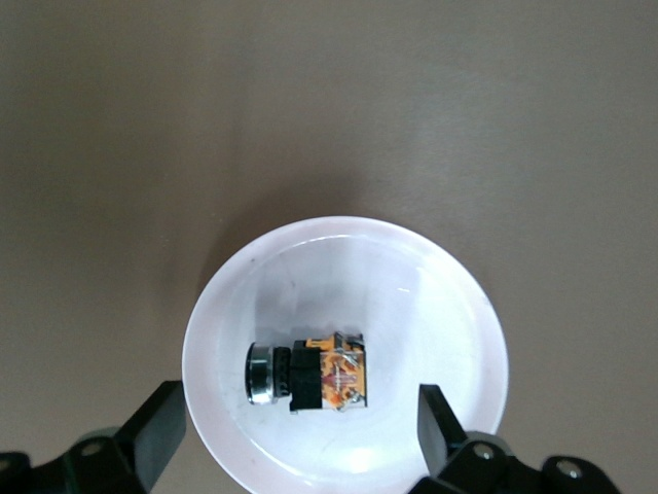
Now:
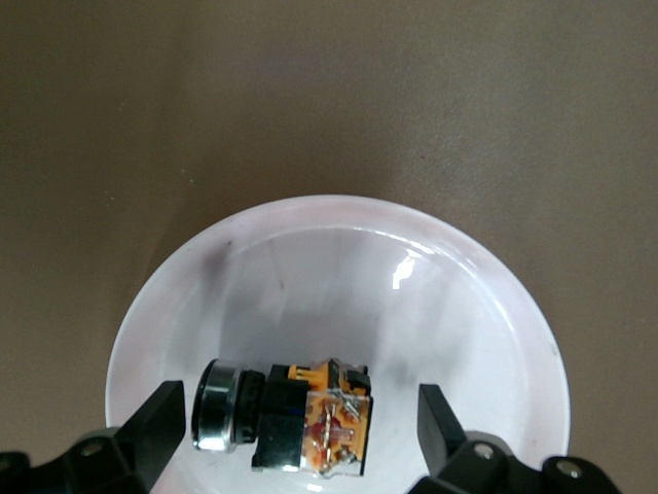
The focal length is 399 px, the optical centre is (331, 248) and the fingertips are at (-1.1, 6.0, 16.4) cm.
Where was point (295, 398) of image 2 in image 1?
[312, 359]
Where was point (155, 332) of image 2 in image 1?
[210, 330]
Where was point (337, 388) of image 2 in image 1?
[340, 348]
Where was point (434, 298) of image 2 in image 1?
[402, 279]
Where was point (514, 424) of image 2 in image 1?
[472, 360]
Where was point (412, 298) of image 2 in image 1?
[387, 281]
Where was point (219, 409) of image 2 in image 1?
[263, 373]
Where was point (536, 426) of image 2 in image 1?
[488, 360]
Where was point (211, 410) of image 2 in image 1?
[258, 374]
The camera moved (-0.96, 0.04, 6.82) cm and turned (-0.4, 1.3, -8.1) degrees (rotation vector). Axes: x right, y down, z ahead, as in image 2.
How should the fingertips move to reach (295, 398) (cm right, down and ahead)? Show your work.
Same point in image 1: (312, 359)
Lens distortion: small
Without the rotation = (312, 359) rotated by (0.4, -1.3, 8.1) degrees = (288, 352)
Parallax in y = 352 − 398 = -46 px
Pixels from centre = 352 − 248 = 104 px
Depth = (focal length × move down − pixels from centre × move ahead) ÷ parallax = (399 × 0.04 − 104 × 6.82) ÷ (-46) = (15.96 − 709.28) ÷ (-46) = -693.32 ÷ (-46) = 15.1 cm
Right of the camera = (x − centre x) × depth ÷ focal length = (295 − 331) × 15.1 ÷ 399 = -1.4 cm
Down from the camera = (y − centre y) × depth ÷ focal length = (398 − 248) × 15.1 ÷ 399 = 5.7 cm
From the fingertips = (right, down, depth) − fingertips = (-1.4, 5.7, 15.1) − (-1.1, 6.0, 16.4) = (-0.3, -0.3, -1.3) cm
Would the fingertips close on that exact spot? yes
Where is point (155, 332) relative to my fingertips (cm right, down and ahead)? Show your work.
Same point in image 1: (210, 330)
Lens distortion: small
Without the rotation = (210, 330) rotated by (0.4, -1.3, 8.1) degrees = (190, 309)
Parallax in x = 190 − 155 = 35 px
Pixels from centre = 190 − 331 = -141 px
Depth = (focal length × move right − pixels from centre × move ahead) ÷ parallax = (399 × (-0.96) − (-141) × 6.82) ÷ 35 = (-383.04 − (-961.62)) ÷ 35 = 578.58 ÷ 35 = 16.5 cm
Right of the camera = (x − centre x) × depth ÷ focal length = (155 − 331) × 16.5 ÷ 399 = -7.3 cm
Down from the camera = (y − centre y) × depth ÷ focal length = (332 − 248) × 16.5 ÷ 399 = 3.5 cm
From the fingertips = (right, down, depth) − fingertips = (-7.3, 3.5, 16.5) − (-1.1, 6.0, 16.4) = (-6.2, -2.5, 0.1) cm
Would the fingertips close on that exact spot? no
